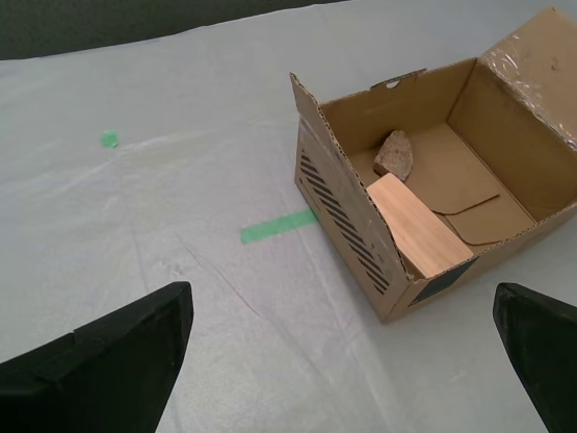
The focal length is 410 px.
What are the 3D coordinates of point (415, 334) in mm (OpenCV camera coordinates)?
(125, 116, 390)

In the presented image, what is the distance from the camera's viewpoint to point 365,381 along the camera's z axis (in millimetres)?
366

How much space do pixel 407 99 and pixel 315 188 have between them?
15.1cm

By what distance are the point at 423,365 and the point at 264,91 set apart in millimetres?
394

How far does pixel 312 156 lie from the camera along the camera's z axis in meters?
0.391

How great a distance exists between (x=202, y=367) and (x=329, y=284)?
0.479 ft

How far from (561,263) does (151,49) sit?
595 mm

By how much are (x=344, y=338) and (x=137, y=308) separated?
327mm

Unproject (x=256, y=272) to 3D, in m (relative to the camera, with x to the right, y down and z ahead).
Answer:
(-0.033, 0.058, 0.419)

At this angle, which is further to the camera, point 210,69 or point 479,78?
point 210,69

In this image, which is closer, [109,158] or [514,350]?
[514,350]

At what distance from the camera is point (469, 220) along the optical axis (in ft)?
1.493

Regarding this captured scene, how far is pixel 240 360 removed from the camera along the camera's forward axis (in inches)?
14.65

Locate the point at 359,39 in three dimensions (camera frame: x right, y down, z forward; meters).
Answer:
(0.108, -0.270, 0.625)

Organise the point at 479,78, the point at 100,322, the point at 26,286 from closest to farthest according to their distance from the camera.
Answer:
the point at 100,322 → the point at 26,286 → the point at 479,78

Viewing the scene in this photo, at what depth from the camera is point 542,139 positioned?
1.343ft

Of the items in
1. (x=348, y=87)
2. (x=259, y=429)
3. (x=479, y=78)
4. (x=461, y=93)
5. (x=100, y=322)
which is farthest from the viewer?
(x=348, y=87)

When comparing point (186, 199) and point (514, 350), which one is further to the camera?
point (186, 199)

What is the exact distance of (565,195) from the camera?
411mm

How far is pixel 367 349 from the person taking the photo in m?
0.381

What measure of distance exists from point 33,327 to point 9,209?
0.141 m

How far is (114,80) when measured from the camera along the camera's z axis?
0.552 m

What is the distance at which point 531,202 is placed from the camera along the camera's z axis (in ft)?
1.492
